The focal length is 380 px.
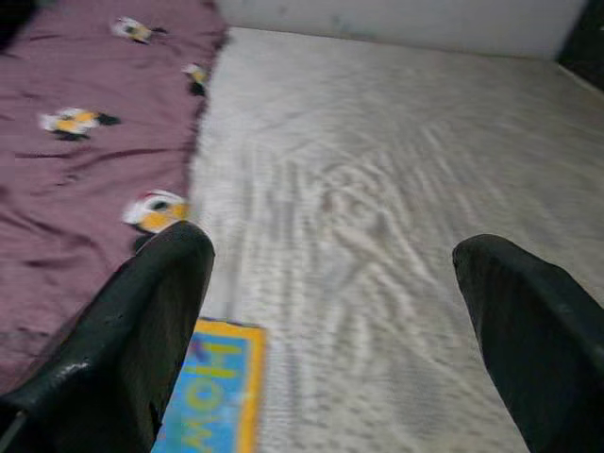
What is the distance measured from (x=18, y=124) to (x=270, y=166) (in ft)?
1.450

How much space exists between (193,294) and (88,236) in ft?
1.524

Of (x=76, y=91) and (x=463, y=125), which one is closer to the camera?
(x=76, y=91)

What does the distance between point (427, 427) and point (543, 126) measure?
2.930 ft

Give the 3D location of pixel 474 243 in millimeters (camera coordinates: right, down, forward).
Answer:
(43, 5, 97)

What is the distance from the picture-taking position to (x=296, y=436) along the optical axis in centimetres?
36.6

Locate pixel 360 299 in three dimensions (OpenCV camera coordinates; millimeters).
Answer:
(74, 99, 495)

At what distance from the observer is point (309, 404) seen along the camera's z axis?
15.32 inches

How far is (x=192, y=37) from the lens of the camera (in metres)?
1.029

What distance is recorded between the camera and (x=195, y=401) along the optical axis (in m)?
0.362

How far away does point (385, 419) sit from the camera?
0.386 metres

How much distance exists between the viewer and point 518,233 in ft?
2.093

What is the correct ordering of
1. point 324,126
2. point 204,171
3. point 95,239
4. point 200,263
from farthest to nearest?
point 324,126 → point 204,171 → point 95,239 → point 200,263

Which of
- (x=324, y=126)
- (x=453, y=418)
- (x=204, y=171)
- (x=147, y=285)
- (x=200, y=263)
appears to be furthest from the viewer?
(x=324, y=126)

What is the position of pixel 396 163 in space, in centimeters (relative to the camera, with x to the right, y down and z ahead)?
(18.5, -11.6, 75.5)

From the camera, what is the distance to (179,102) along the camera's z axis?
788 millimetres

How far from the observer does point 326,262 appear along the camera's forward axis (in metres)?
0.537

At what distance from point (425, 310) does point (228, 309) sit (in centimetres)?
24.8

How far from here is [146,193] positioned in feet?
1.874

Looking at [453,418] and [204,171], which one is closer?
[453,418]

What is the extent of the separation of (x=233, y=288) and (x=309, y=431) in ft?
0.624

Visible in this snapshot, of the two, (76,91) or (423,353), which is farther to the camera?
(76,91)

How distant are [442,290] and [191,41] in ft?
2.951
